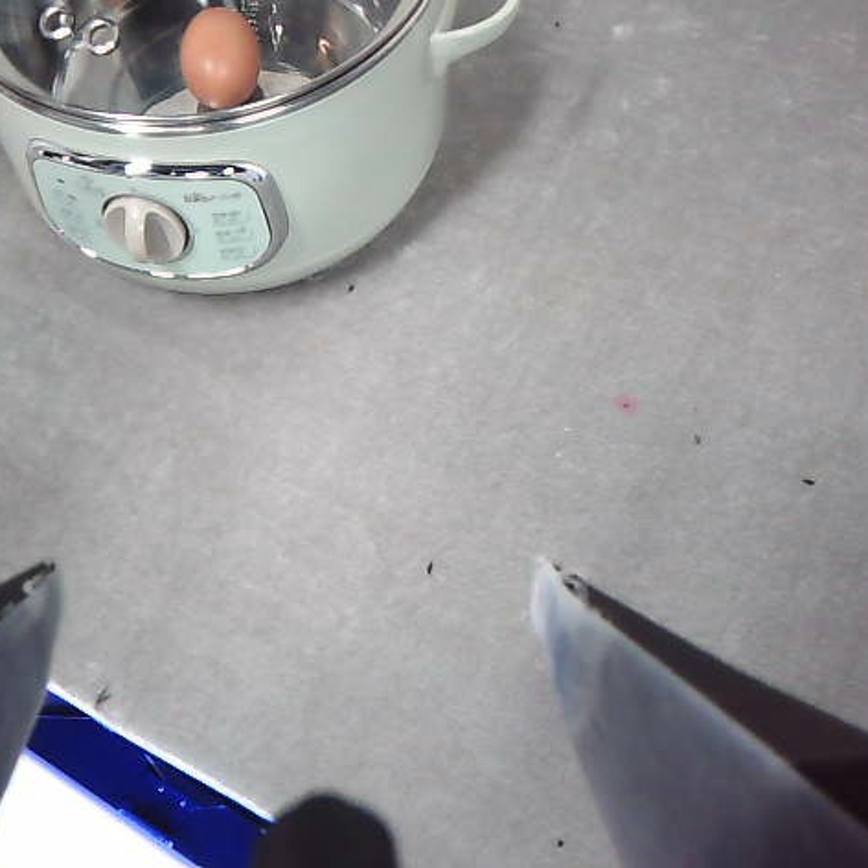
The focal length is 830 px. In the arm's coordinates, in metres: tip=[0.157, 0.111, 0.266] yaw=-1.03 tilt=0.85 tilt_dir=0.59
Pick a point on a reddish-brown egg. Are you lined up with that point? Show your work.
Reddish-brown egg: at (221, 56)
Going straight down, the gripper lands at: (341, 756)
Gap right in the image ~ -0.058 m
Gap up in the image ~ 0.324 m
Image right, in the arm's axes = (cos(yaw), sin(yaw)) = (cos(-1.03), sin(-1.03)) = (0.515, -0.857)
Image up, in the arm's axes = (-sin(yaw), cos(yaw)) = (0.857, 0.515)
Move = gap right * image right + gap up * image up = -0.058 * (0.515, -0.857) + 0.324 * (0.857, 0.515) = (0.248, 0.217) m
New position = tip + move = (0.157, 0.111) + (0.248, 0.217) = (0.405, 0.328) m
Distance to move = sqrt(0.248**2 + 0.217**2) = 0.330 m
Lined up (within 0.02 m)? 0.330 >= 0.02, so no
